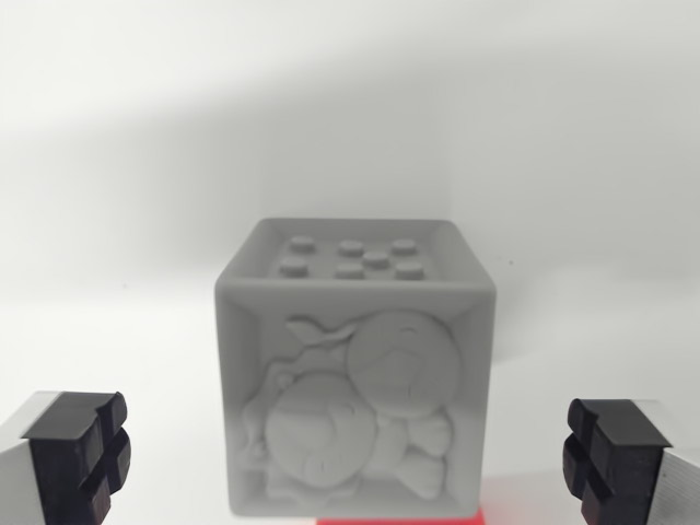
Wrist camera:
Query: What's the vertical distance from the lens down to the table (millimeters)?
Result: approximately 152 mm
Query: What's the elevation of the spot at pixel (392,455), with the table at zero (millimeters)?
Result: approximately 52 mm
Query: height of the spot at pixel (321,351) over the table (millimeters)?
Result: approximately 50 mm
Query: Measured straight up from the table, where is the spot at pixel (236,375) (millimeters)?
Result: approximately 53 mm
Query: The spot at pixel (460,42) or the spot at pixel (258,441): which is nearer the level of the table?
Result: the spot at pixel (460,42)
